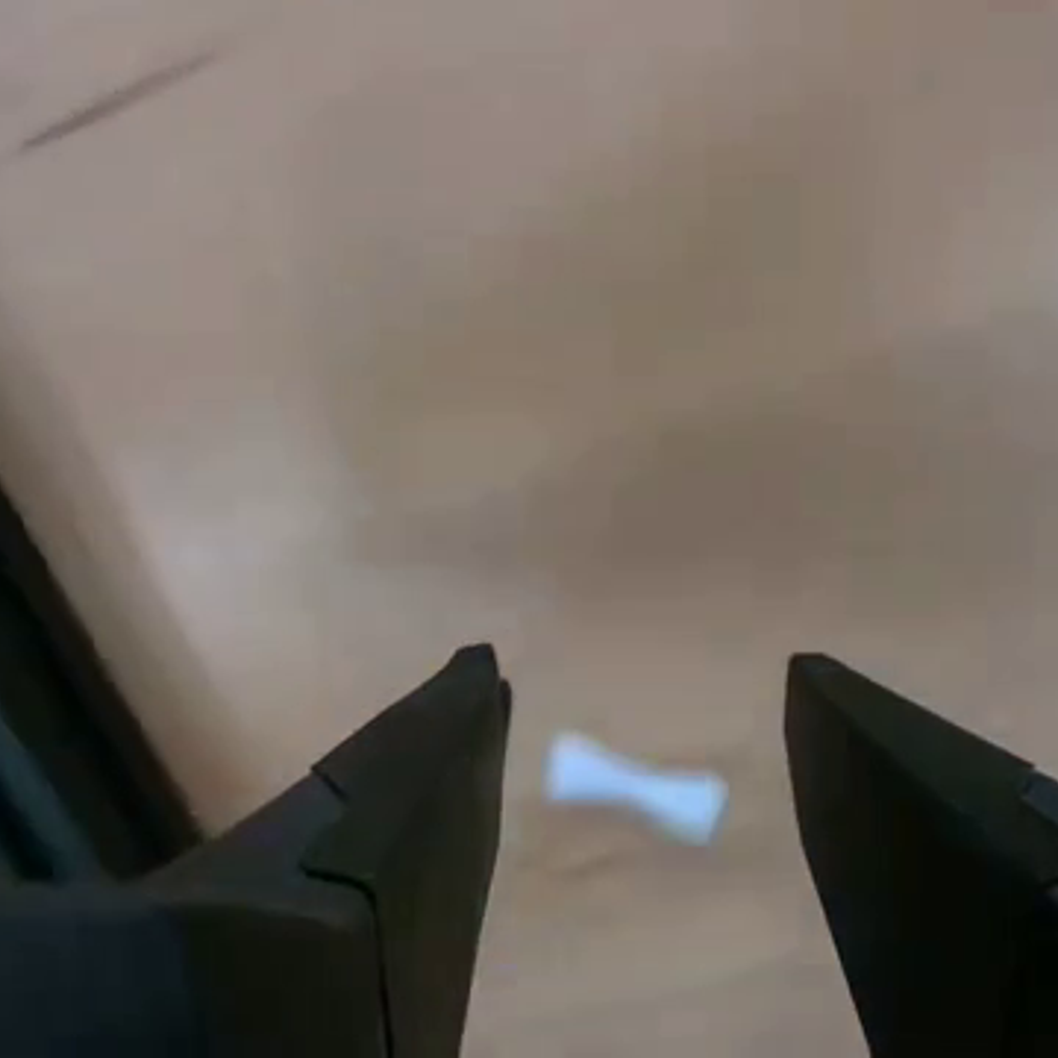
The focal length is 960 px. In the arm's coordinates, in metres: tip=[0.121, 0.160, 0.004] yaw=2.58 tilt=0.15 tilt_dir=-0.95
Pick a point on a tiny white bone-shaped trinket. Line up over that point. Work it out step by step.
Tiny white bone-shaped trinket: pixel (639, 786)
Where the gripper would land: (665, 644)
Gap right in the image ~ -0.003 m
Gap up in the image ~ -0.022 m
Image right, in the arm's axes = (cos(yaw), sin(yaw)) = (cos(2.58), sin(2.58)) = (-0.846, 0.533)
Image up, in the arm's axes = (-sin(yaw), cos(yaw)) = (-0.533, -0.846)
Move = gap right * image right + gap up * image up = -0.003 * (-0.846, 0.533) + (-0.022) * (-0.533, -0.846) = (0.014, 0.017) m
New position = tip + move = (0.121, 0.160) + (0.014, 0.017) = (0.135, 0.177) m
Length of the move = sqrt(0.014**2 + 0.017**2) = 0.022 m
Already lined up (within 0.02 m)? 0.022 >= 0.02, so no
